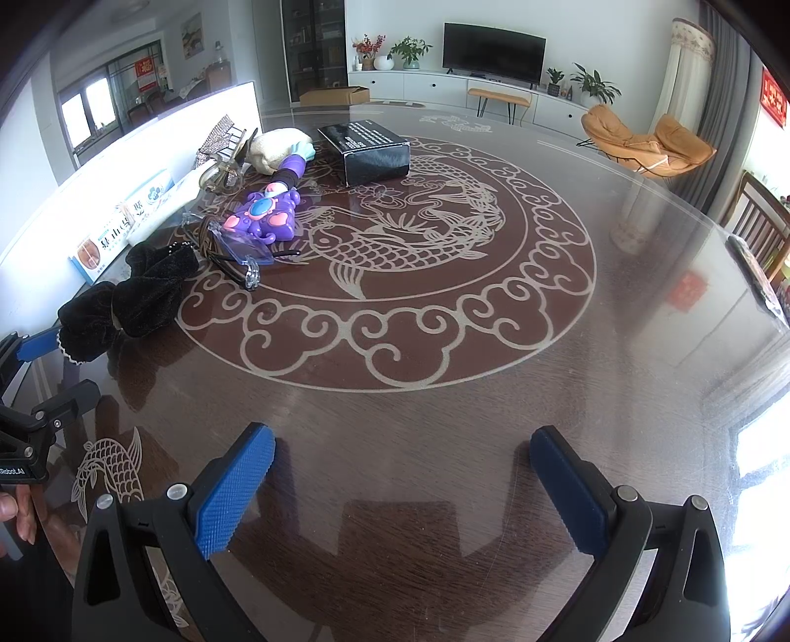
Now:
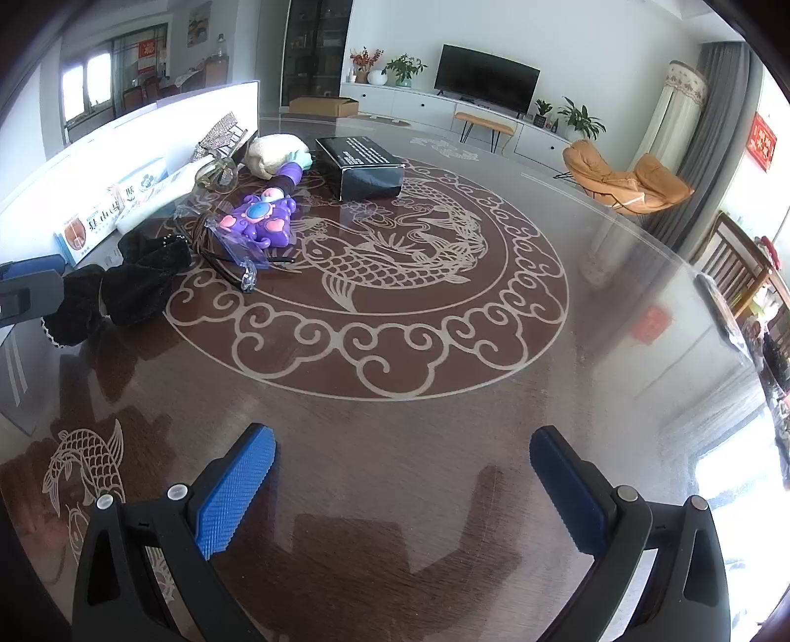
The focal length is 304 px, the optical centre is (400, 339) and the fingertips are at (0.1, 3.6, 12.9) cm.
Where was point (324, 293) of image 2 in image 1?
[332, 282]
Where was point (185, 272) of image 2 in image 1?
[194, 277]
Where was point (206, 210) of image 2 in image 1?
[213, 213]
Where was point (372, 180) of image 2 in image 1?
[377, 162]
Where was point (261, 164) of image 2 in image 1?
[265, 161]
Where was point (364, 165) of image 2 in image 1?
[367, 148]
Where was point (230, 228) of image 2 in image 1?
[234, 228]
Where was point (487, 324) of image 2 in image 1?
[506, 300]
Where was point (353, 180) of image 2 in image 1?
[357, 164]
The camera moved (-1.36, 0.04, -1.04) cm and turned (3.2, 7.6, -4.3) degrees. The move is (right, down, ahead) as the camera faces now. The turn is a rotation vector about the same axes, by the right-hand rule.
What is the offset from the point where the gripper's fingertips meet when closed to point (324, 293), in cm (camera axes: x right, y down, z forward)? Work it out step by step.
Match in image 1: (332, 282)
Lens distortion: small
Corrected for the turn = (332, 282) rotated by (-3.2, -7.6, 4.3) degrees = (293, 291)
Parallax in x = 293 − 324 = -31 px
Pixels from centre = 293 − 400 = -107 px
Depth = (focal length × move right − pixels from centre × move ahead) / parallax = (304 × (-1.36) − (-107) × (-1.04)) / (-31) = (-413.44 − 111.28) / (-31) = -524.72 / (-31) = 16.9 cm
Right of the camera = (x − centre x) × depth / focal length = (324 − 400) × 16.9 / 304 = -4.2 cm
Down from the camera = (y − centre y) × depth / focal length = (293 − 339) × 16.9 / 304 = -2.6 cm
Offset = (right, down, depth) − fingertips = (-4.2, -2.6, 16.9) − (0.1, 3.6, 12.9) = (-4.3, -6.2, 4.0) cm
Between the fingers? no
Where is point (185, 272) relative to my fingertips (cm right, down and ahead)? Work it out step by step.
Match in image 1: (194, 277)
Lens distortion: too large to triangulate
Estimated depth ≈ 16.2 cm
Right of the camera ≈ -14.3 cm
Down from the camera ≈ -4.5 cm
Offset = (right, down, depth) − fingertips = (-14.3, -4.5, 16.2) − (0.1, 3.6, 12.9) = (-14.4, -8.1, 3.3) cm
Between the fingers? no
